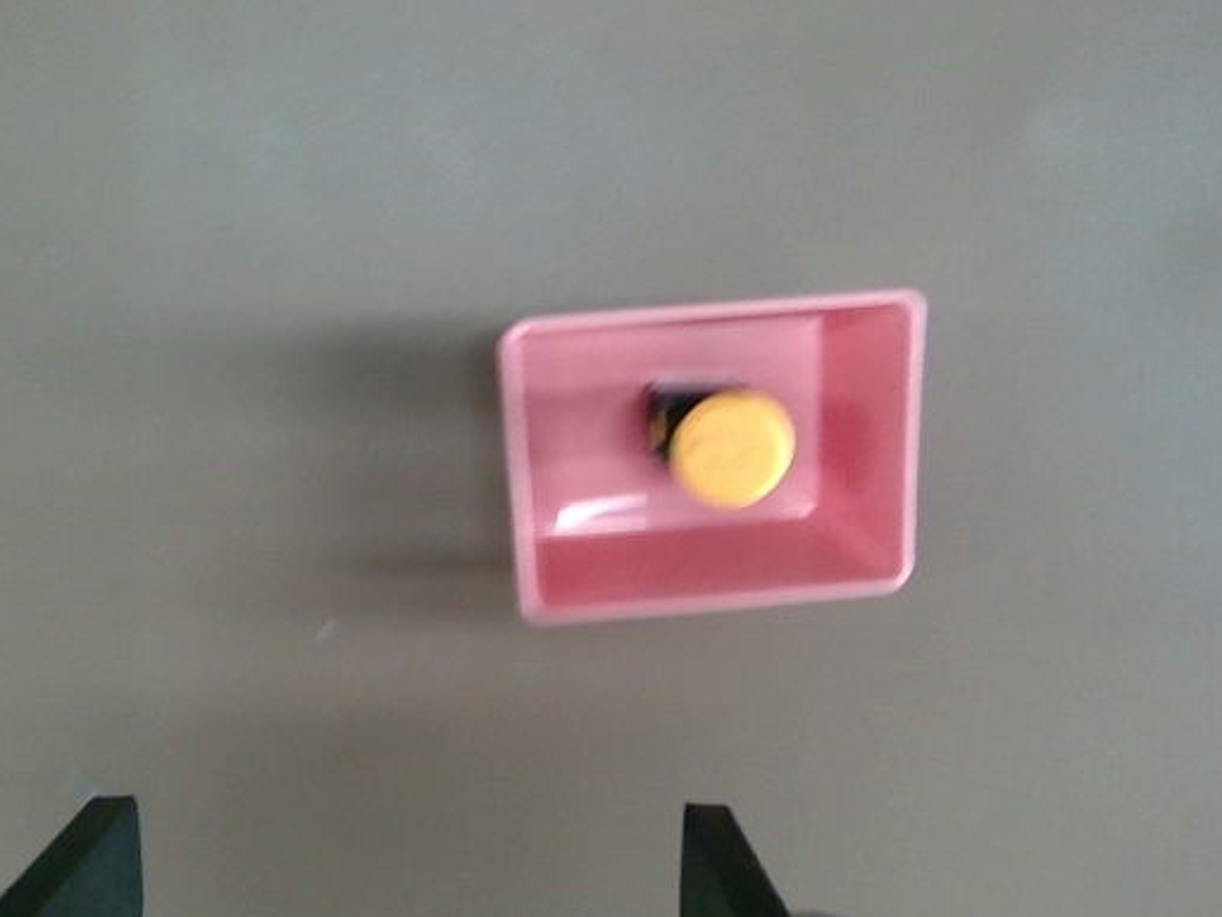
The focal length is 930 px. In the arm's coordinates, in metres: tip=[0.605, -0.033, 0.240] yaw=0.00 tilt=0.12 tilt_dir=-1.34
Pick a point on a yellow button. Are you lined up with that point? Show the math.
Yellow button: pixel (737, 441)
Going straight down, the gripper lands at: (433, 503)
Error right in the image ≈ 0.104 m
Error up in the image ≈ 0.040 m
Image right, in the arm's axes = (cos(yaw), sin(yaw)) = (cos(0.00), sin(0.00)) = (1.000, 0.000)
Image up, in the arm's axes = (-sin(yaw), cos(yaw)) = (0.000, 1.000)
Move = error right · image right + error up · image up = 0.104 · (1.000, 0.000) + 0.040 · (0.000, 1.000) = (0.104, 0.040) m
New position = tip + move = (0.605, -0.033) + (0.104, 0.040) = (0.709, 0.007) m
Distance to move = √(0.104² + 0.040²) = 0.111 m
Lined up (within 0.02 m)? 0.111 ≥ 0.02, so no
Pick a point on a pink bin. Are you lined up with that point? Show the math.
Pink bin: pixel (613, 541)
Going straight down, the gripper lands at: (433, 503)
Error right in the image ≈ 0.077 m
Error up in the image ≈ -0.017 m
Image right, in the arm's axes = (cos(yaw), sin(yaw)) = (cos(0.00), sin(0.00)) = (1.000, 0.000)
Image up, in the arm's axes = (-sin(yaw), cos(yaw)) = (0.000, 1.000)
Move = error right · image right + error up · image up = 0.077 · (1.000, 0.000) + (-0.017) · (0.000, 1.000) = (0.077, -0.017) m
New position = tip + move = (0.605, -0.033) + (0.077, -0.017) = (0.682, -0.050) m
Distance to move = √(0.077² + (-0.017)²) = 0.079 m
Lined up (within 0.02 m)? 0.079 ≥ 0.02, so no
